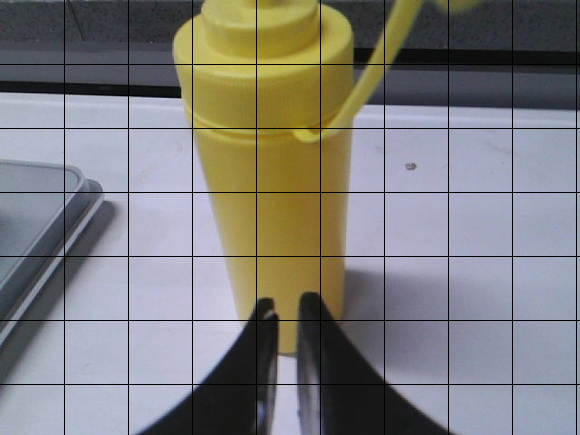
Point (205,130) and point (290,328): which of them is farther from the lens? point (290,328)
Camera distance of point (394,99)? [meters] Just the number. 0.428
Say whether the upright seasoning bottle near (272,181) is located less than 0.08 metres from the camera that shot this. no
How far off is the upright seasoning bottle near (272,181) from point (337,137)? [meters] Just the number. 0.027
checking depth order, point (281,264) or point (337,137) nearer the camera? point (337,137)
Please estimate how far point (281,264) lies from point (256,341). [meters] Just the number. 0.100
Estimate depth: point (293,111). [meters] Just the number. 0.137
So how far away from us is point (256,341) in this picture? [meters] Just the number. 0.088
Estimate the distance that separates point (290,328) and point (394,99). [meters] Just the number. 0.280
